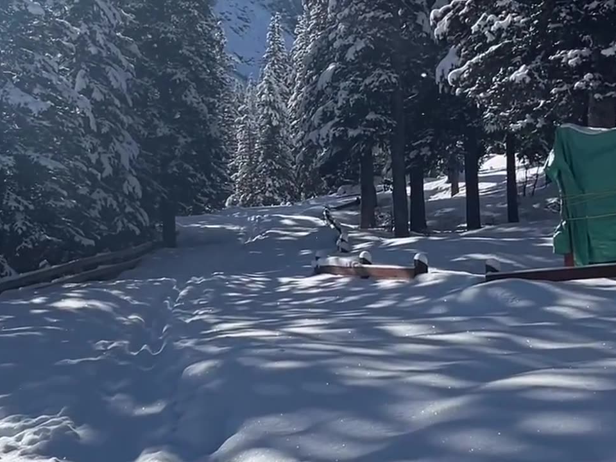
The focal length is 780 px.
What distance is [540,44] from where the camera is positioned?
1756 cm

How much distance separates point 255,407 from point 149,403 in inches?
54.6

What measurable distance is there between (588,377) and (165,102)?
2764cm

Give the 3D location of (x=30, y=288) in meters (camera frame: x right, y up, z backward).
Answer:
(-6.27, -1.30, -17.61)

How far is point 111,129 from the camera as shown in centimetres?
2534

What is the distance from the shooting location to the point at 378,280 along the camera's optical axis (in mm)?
13456

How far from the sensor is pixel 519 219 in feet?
104

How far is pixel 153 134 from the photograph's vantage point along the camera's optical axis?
3022 cm

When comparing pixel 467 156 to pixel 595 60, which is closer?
pixel 595 60

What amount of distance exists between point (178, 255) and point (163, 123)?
229 inches

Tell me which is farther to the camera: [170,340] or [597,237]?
[597,237]

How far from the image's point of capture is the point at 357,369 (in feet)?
21.5

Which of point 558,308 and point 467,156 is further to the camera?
point 467,156

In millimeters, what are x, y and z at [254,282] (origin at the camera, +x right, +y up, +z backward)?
(-1174, -1117, -17075)

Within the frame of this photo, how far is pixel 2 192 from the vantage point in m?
20.5

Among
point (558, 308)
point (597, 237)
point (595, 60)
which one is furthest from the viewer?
point (595, 60)

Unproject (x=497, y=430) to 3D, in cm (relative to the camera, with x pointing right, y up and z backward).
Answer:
(111, -118, -459)

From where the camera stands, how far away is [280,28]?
238 ft

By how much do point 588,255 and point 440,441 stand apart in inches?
316

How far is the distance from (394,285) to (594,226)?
3.17 metres

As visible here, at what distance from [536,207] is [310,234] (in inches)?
388

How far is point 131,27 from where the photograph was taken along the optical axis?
101ft

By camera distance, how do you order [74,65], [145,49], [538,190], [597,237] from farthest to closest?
[538,190]
[145,49]
[74,65]
[597,237]
